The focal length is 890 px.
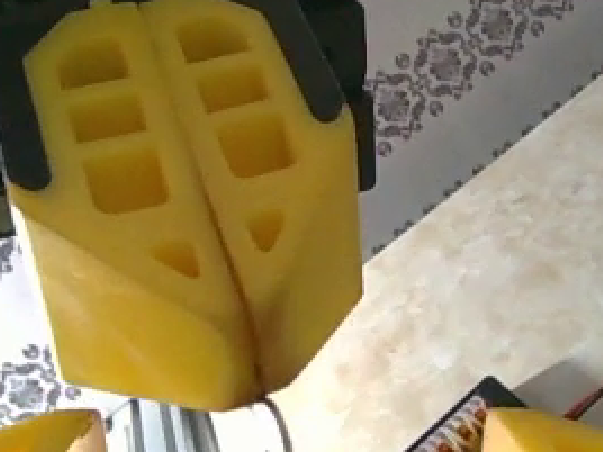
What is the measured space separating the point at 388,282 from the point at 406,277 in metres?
0.02

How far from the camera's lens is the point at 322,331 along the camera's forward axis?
127mm

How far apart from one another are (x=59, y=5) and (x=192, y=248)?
0.05m

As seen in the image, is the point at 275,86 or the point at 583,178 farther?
the point at 583,178

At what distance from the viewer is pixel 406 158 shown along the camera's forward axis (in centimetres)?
81.4

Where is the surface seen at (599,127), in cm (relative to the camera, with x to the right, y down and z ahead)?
(23.7, -7.9, 70.2)

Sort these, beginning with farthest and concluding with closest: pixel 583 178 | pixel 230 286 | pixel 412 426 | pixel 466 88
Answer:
pixel 466 88
pixel 583 178
pixel 412 426
pixel 230 286

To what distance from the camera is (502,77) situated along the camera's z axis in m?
0.81

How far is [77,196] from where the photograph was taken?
12.0 cm

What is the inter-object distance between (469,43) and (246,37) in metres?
0.68

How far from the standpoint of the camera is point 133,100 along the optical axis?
0.13 m

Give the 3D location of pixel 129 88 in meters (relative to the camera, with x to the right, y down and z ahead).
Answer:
(-0.026, -0.021, 0.131)

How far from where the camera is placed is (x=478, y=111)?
32.08 inches

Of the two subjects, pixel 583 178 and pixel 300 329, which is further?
pixel 583 178

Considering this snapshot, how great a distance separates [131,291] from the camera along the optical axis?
11.5 cm

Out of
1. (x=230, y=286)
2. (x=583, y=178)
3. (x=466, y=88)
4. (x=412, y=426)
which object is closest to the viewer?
(x=230, y=286)

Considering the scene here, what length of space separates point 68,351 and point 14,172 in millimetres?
27

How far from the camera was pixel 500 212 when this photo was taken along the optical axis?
69.8 cm

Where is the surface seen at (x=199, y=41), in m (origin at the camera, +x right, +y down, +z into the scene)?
(-0.017, -0.030, 0.142)

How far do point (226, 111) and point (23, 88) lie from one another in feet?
0.10

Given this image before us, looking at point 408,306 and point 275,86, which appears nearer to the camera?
point 275,86

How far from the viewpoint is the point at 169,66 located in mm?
134

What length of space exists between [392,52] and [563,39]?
0.551ft
